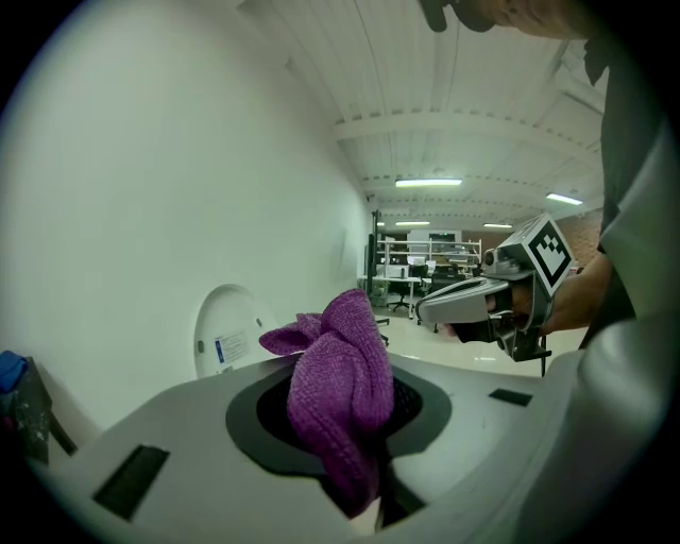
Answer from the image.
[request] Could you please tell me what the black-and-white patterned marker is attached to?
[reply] The handheld gripper-like device
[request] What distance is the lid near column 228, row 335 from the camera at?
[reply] About 0.49 metres
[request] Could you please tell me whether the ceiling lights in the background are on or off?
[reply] The ceiling lights are on.
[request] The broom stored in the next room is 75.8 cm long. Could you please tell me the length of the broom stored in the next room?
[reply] 75.8 cm
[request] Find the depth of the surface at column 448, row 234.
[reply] About 3.54 metres
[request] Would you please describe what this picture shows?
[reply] A fisheye view shows a crumpled purple cloth on a grey and black surface, with a person on the right holding a gripper-like device with a black-and-white marker, and a white-walled workspace with desks and chairs behind.
